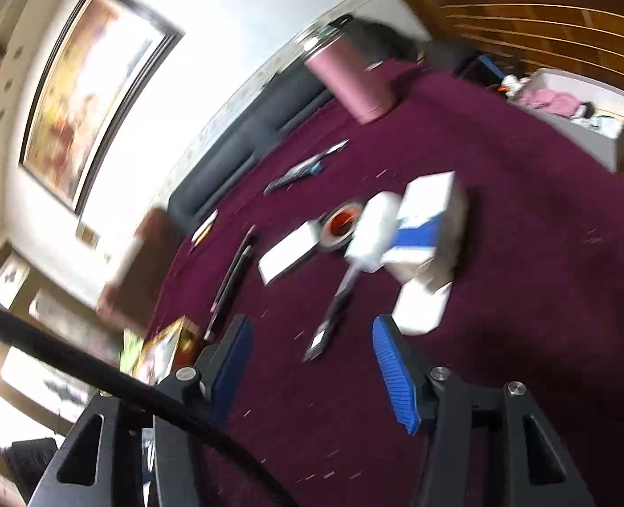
distance from camera to pixel <275, 125> ... 4.4 feet
distance from camera to pixel <99, 264> ... 7.4 feet
distance from camera to pixel <385, 391> ... 0.5 feet
